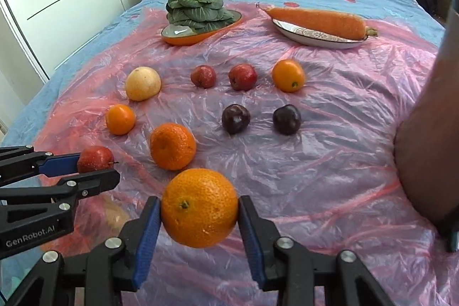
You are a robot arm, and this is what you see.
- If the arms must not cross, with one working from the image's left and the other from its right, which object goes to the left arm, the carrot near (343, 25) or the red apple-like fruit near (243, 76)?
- The red apple-like fruit
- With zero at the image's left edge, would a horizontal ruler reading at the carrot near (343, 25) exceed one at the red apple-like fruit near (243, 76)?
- Yes
